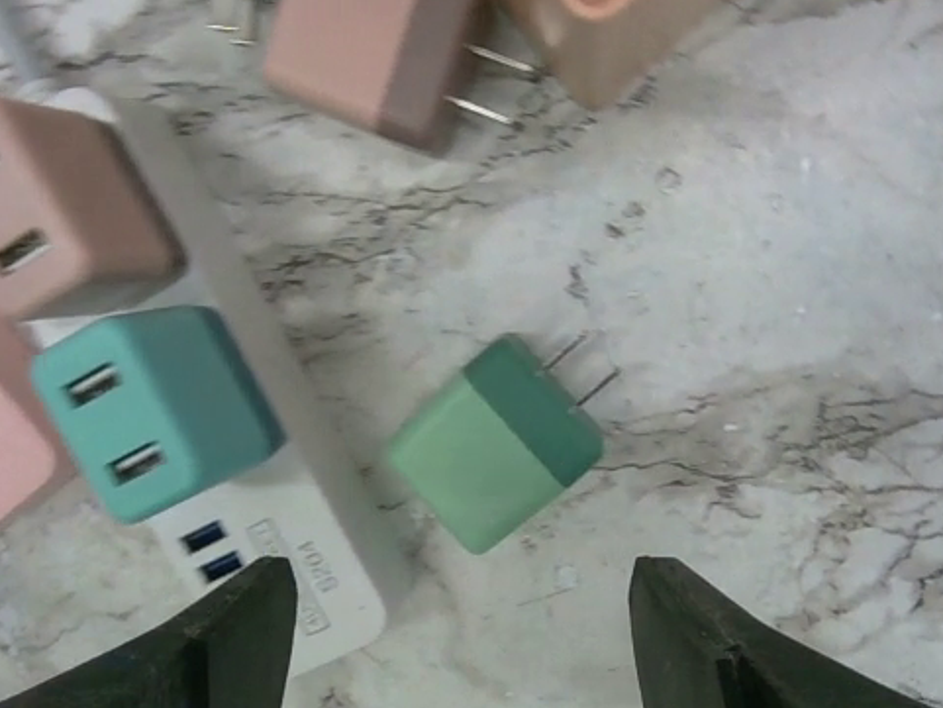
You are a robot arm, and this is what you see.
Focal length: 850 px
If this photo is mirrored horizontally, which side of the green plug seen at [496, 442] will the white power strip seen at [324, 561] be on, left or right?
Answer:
right
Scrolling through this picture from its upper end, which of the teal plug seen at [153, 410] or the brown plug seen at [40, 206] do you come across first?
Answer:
the brown plug
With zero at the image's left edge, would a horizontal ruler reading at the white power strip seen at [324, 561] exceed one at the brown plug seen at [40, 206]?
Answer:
yes
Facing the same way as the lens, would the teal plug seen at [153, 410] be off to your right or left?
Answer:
left
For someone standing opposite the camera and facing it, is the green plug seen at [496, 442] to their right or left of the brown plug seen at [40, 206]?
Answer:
left
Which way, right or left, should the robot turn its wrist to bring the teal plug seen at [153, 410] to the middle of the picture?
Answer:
left
